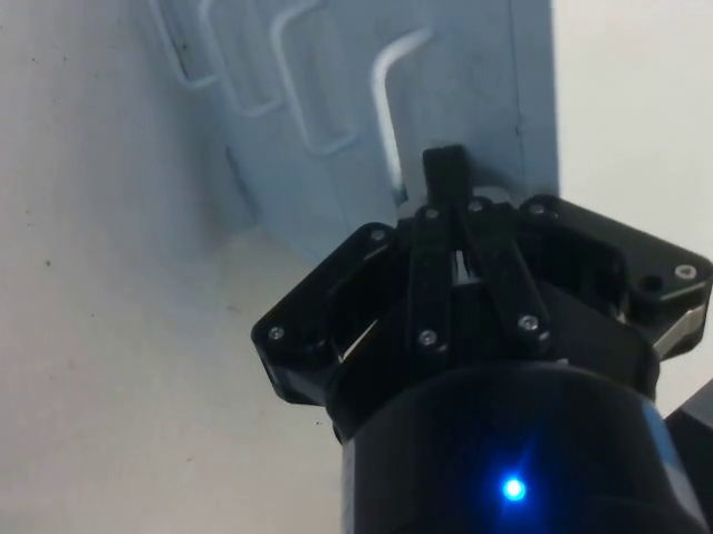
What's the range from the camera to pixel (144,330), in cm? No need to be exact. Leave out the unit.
55
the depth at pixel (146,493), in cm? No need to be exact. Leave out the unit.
62
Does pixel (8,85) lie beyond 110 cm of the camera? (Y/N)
N
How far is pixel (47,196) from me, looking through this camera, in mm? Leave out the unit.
469
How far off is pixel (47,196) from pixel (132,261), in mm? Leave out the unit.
79
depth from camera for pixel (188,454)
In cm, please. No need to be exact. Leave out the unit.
63
